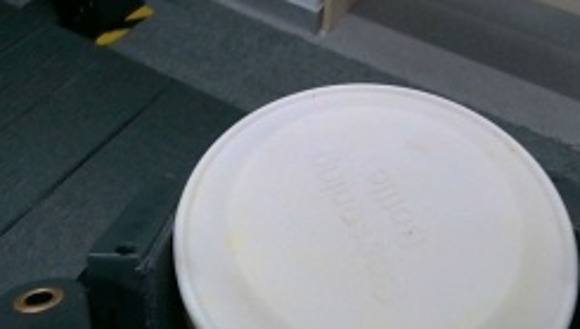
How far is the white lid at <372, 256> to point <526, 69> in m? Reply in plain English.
distance from the white lid at <372, 256> to point <526, 69> is roughly 1.8 meters
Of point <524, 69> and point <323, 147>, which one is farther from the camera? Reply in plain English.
In this photo, of point <323, 147> and point <524, 69>, the more distant one is point <524, 69>.
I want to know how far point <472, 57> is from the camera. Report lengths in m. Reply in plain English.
The distance from the camera to point <472, 57> comes out to 1.7 meters.
